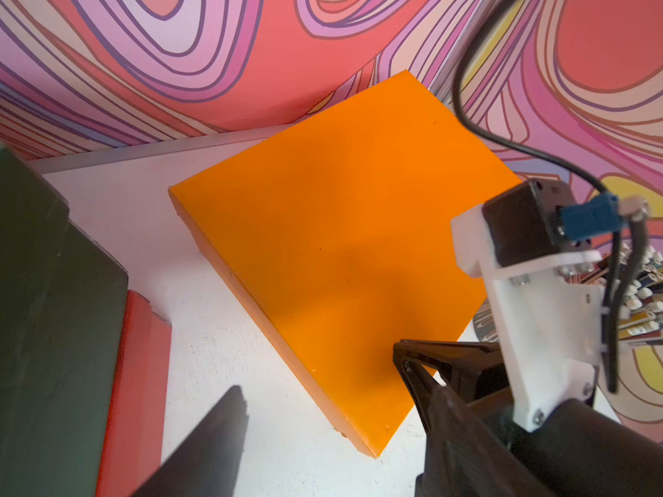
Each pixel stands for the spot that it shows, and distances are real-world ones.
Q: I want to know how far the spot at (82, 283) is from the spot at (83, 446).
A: Around 7.4 centimetres.
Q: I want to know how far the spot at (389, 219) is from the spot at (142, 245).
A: Around 27.5 centimetres.
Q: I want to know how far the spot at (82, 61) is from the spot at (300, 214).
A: Around 27.6 centimetres.
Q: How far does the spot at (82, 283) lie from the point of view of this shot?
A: The camera is 13.8 centimetres from the spot at (82, 283).
